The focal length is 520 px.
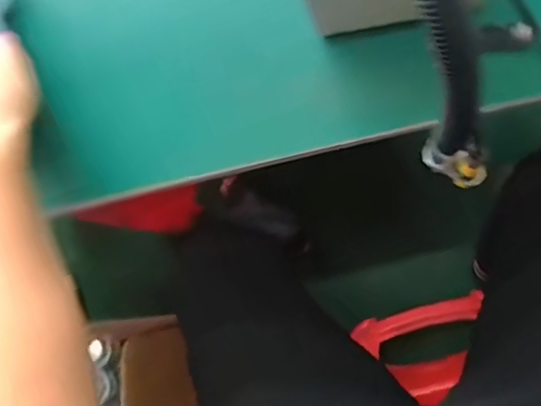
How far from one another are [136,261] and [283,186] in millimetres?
379

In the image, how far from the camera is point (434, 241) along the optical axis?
132.6cm

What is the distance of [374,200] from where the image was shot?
4.471 feet

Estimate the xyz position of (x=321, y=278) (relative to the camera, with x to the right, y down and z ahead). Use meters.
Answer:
(0.148, 0.199, 1.440)

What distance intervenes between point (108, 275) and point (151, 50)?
78.0 cm

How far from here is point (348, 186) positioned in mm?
1371

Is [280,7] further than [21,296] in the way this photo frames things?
Yes

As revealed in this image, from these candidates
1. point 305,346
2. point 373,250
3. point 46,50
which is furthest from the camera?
point 373,250

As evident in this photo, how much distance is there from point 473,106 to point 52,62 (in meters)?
0.448

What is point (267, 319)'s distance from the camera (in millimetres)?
710

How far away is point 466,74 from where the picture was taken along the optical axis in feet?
1.035

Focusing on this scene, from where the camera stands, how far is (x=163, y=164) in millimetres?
634

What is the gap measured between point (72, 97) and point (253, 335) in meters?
0.345

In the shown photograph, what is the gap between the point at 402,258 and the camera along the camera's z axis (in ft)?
4.515

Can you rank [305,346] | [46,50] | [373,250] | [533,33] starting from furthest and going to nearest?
1. [373,250]
2. [305,346]
3. [46,50]
4. [533,33]

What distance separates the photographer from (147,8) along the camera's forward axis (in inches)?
23.84

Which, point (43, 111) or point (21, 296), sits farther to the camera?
point (43, 111)

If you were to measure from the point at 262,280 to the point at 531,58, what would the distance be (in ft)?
1.504

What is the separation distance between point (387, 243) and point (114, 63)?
942 mm

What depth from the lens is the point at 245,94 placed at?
0.629 meters

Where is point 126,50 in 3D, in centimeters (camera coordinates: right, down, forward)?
(-15.1, -17.1, 61.0)

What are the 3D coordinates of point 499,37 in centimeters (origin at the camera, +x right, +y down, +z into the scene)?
(21.4, -15.6, 44.5)

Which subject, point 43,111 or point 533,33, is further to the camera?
point 43,111
